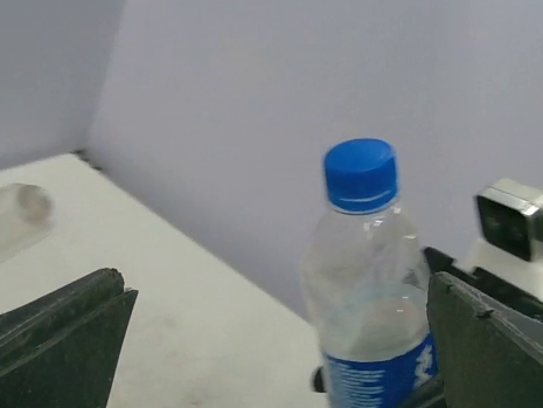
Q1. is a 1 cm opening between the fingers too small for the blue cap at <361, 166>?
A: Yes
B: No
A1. A

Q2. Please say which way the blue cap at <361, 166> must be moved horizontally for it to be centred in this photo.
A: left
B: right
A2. A

